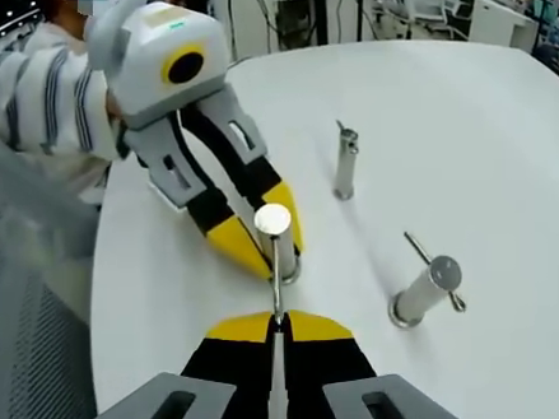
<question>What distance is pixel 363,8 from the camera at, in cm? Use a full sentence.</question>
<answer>Relative to the camera, pixel 363,8 sits at a depth of 148.2 cm.</answer>
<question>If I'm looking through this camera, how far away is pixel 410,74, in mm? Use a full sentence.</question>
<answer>The distance from the camera to pixel 410,74 is 359 mm.</answer>
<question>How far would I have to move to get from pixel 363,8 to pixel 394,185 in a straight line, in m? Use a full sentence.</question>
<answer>Pixel 363,8 and pixel 394,185 sit about 1.963 m from each other.</answer>
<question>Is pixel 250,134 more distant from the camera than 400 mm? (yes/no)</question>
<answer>No</answer>
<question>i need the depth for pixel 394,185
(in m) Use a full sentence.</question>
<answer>In this image, the depth of pixel 394,185 is roughly 0.228 m.</answer>
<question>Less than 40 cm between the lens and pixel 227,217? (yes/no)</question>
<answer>Yes</answer>
